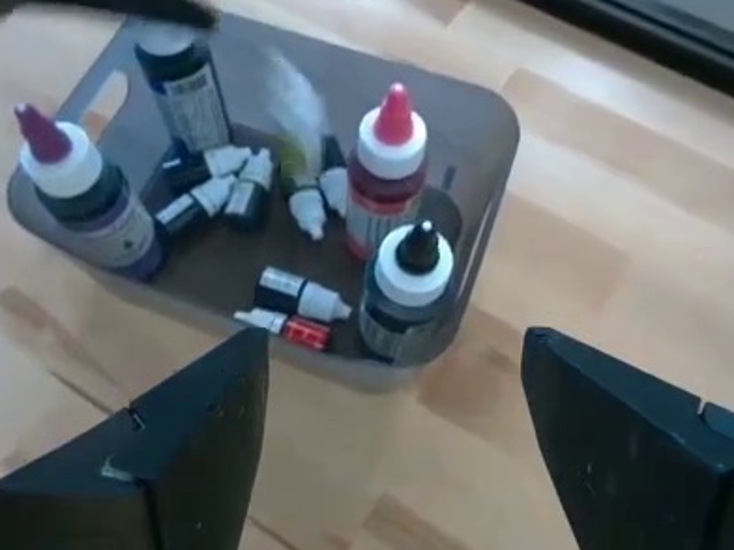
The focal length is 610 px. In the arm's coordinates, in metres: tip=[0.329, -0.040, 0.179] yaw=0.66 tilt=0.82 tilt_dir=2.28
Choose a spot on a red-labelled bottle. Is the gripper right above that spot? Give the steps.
Red-labelled bottle: at (386, 169)
Going straight down, the gripper lands at: (396, 482)
Offset right in the image ≈ -0.002 m
Offset up in the image ≈ 0.109 m
Image right, in the arm's axes = (cos(yaw), sin(yaw)) = (cos(0.66), sin(0.66)) = (0.790, 0.613)
Image up, in the arm's axes = (-sin(yaw), cos(yaw)) = (-0.613, 0.790)
Move = offset right × image right + offset up × image up = -0.002 × (0.790, 0.613) + 0.109 × (-0.613, 0.790) = (-0.068, 0.085) m
New position = tip + move = (0.329, -0.040) + (-0.068, 0.085) = (0.261, 0.045) m
Distance to move = √((-0.068)² + 0.085²) = 0.109 m
Lined up (within 0.02 m)? 0.109 ≥ 0.02, so no
